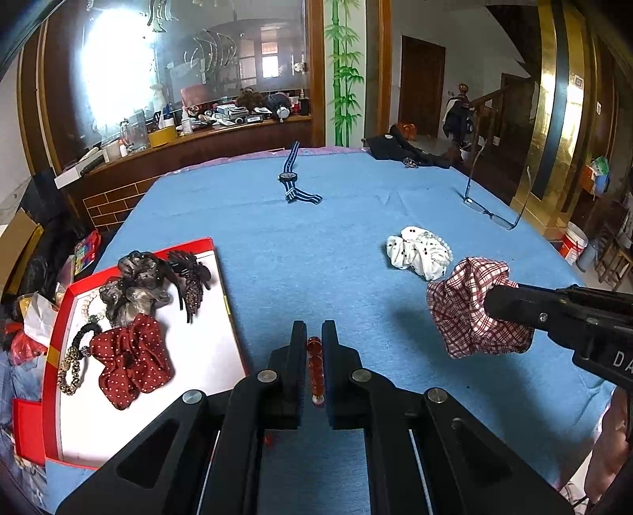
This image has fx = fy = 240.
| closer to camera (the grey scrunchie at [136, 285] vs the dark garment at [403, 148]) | the grey scrunchie |
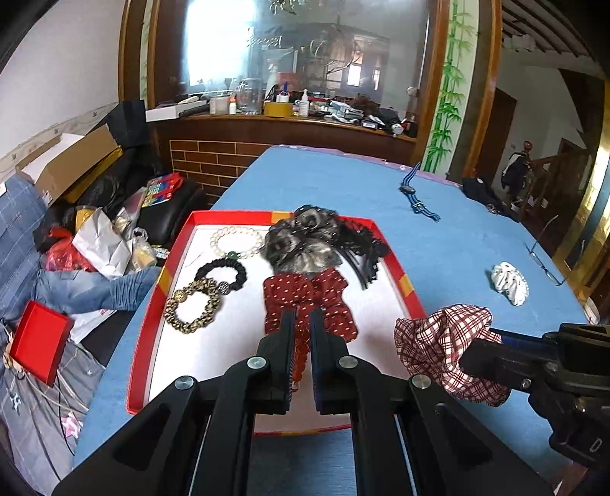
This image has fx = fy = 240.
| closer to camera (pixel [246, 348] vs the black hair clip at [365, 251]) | pixel [246, 348] |
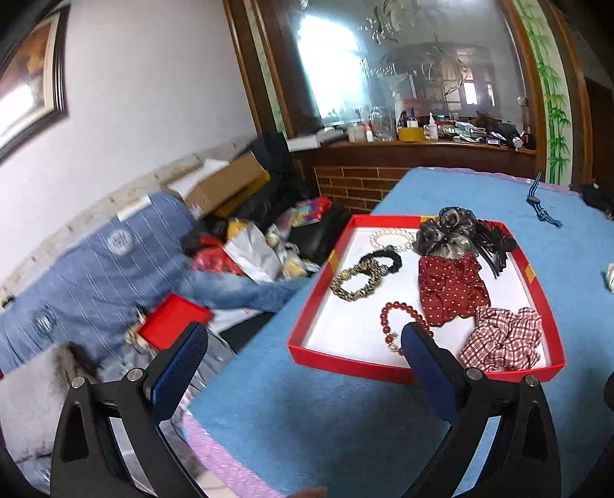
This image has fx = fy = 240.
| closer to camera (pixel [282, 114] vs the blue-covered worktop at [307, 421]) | the blue-covered worktop at [307, 421] |
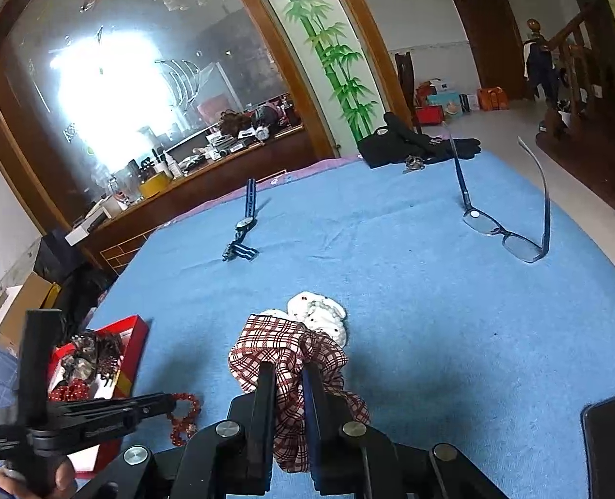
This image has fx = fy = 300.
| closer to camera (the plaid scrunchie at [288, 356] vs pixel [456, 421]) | the plaid scrunchie at [288, 356] |
